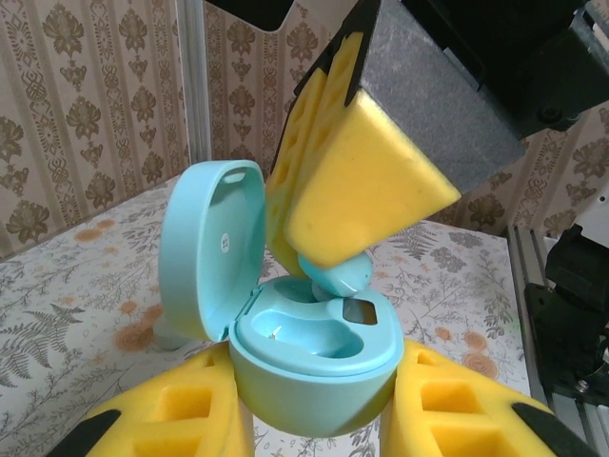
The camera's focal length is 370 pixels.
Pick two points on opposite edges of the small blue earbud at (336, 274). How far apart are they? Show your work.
Real size ≈ 1.8 cm
Edge pixels: (308, 276), (372, 273)
Size in the image = √((372 - 308)² + (276 - 273)²) = 64 px
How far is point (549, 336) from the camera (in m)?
0.457
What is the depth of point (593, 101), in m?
0.101
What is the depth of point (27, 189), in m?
0.579
